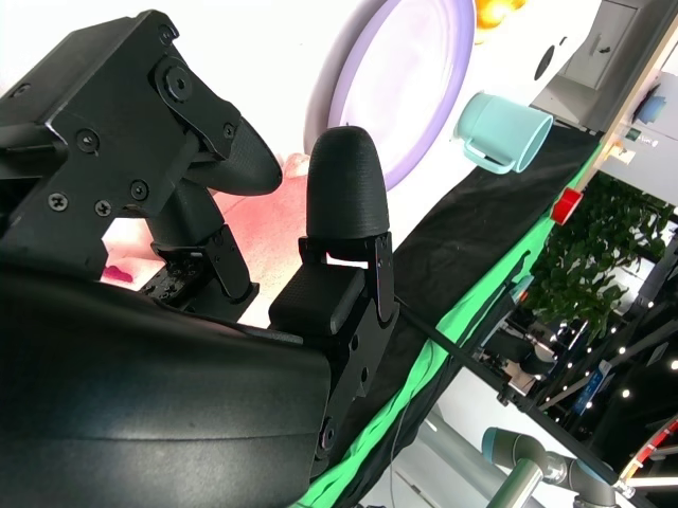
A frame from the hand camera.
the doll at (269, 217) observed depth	12.8 in.
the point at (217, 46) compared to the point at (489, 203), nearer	The point at (217, 46).
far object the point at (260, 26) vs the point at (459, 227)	The point at (459, 227).
